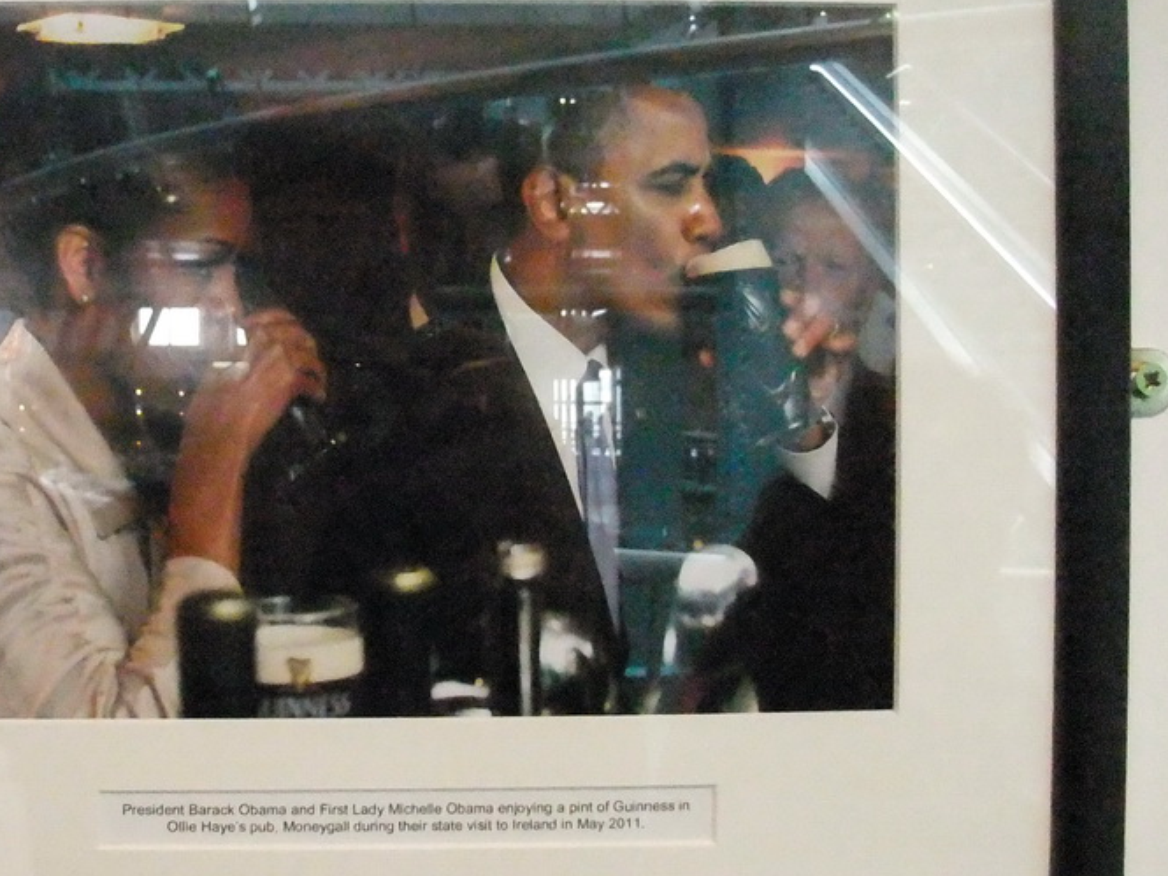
Tell me how long the caption label is, end to end.
Options: 188mm | 119mm | 299mm | 75mm

188mm

How far is the caption label from where the picture was taken?
Options: 281mm | 462mm

462mm

Q: distance between the caption label at <406, 818> and the printed photograph at <401, 357>?
Options: 251mm | 141mm | 80mm

141mm

